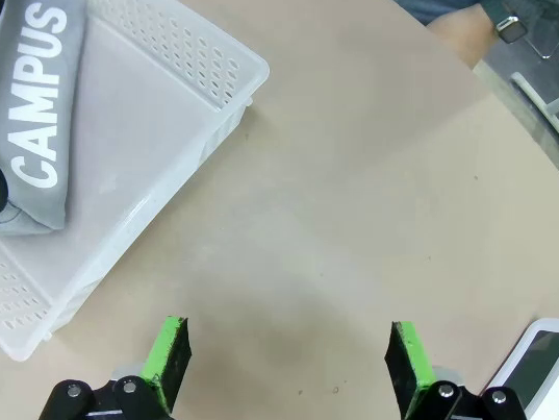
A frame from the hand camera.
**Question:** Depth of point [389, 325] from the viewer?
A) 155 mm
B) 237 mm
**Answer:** B

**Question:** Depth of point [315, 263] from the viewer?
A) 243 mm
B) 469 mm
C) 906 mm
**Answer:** A

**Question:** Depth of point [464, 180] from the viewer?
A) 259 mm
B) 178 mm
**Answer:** A

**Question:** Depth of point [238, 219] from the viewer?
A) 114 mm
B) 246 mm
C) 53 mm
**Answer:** B

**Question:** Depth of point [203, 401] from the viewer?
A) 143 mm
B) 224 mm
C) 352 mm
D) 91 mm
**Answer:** B

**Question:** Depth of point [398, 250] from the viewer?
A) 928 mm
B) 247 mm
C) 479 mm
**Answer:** B

